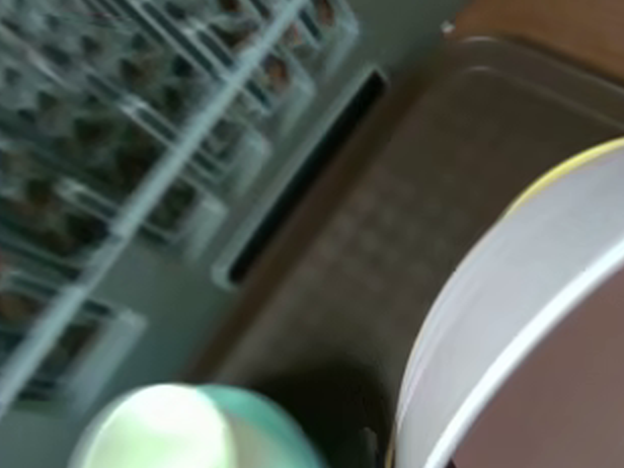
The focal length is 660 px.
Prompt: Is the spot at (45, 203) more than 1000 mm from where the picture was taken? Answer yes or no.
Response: No.

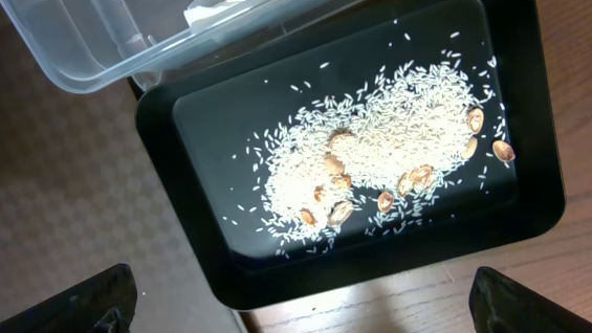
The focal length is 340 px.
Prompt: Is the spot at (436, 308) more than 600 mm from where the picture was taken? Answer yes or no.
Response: No.

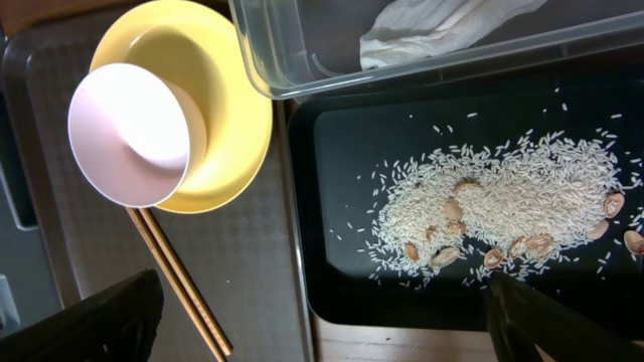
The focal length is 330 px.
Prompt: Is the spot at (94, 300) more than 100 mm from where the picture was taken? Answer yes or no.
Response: No.

